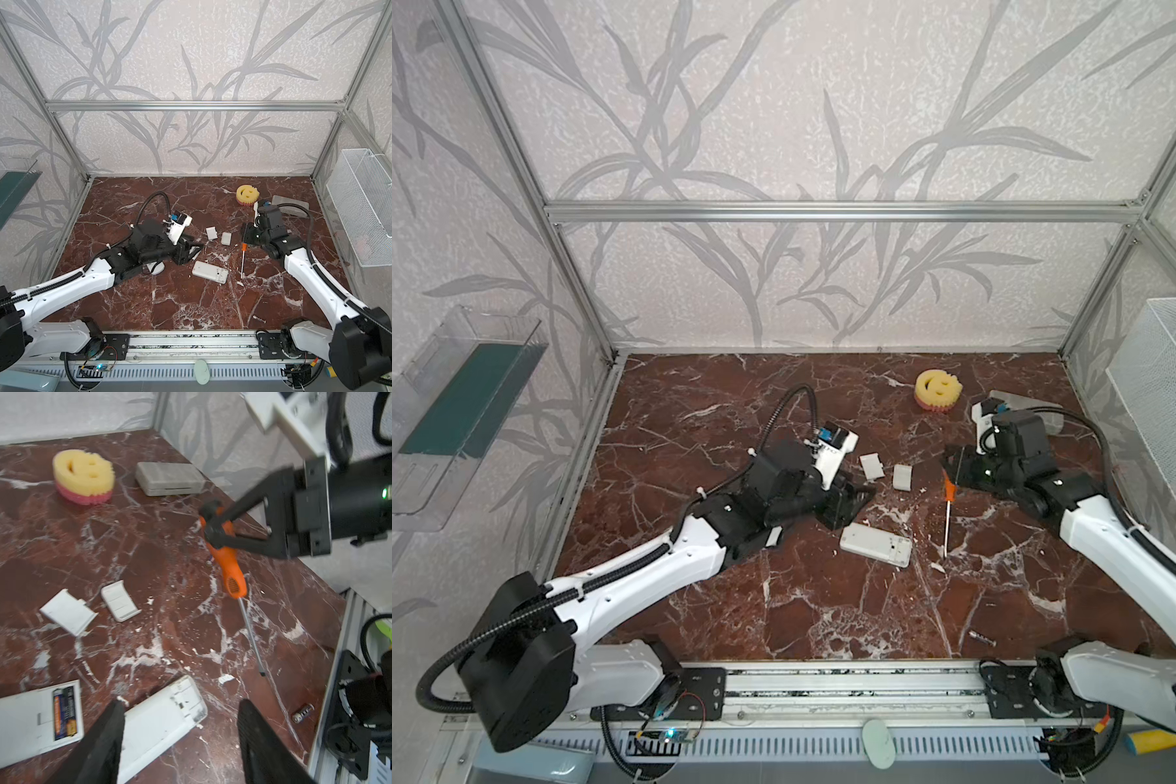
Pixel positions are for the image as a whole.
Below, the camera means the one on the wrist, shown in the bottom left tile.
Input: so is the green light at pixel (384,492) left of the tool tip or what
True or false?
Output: false
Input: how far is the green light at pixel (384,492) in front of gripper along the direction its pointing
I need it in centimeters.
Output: 10.3 cm
